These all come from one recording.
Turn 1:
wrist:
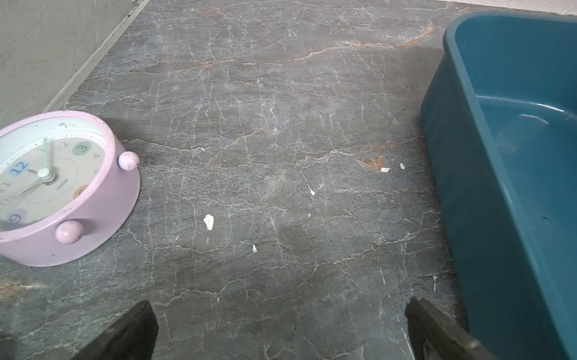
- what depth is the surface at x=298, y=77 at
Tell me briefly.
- Estimated at 24.2 cm.
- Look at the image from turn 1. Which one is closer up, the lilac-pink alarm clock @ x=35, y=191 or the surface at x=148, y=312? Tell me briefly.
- That would be the surface at x=148, y=312.
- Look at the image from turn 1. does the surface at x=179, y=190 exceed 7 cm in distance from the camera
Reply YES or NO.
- YES
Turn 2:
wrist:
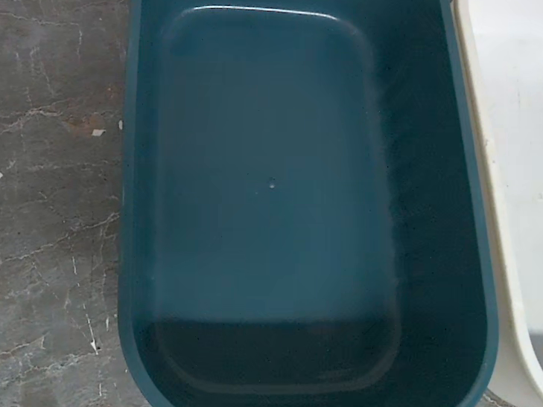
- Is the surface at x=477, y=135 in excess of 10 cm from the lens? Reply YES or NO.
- YES
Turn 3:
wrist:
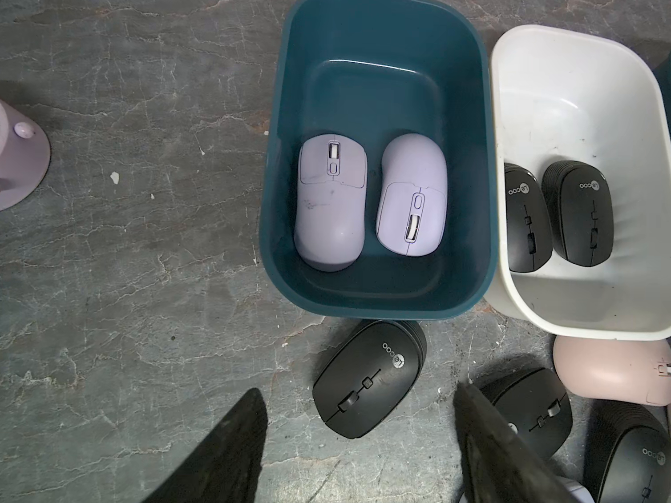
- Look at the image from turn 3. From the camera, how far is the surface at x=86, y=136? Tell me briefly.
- Approximately 27.3 cm.
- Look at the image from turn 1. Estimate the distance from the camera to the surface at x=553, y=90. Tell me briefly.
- It's 21.8 cm away.
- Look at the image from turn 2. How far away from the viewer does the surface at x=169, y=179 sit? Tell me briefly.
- Estimated at 27.7 cm.
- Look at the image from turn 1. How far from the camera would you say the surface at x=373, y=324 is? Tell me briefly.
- Close to 13.9 cm.
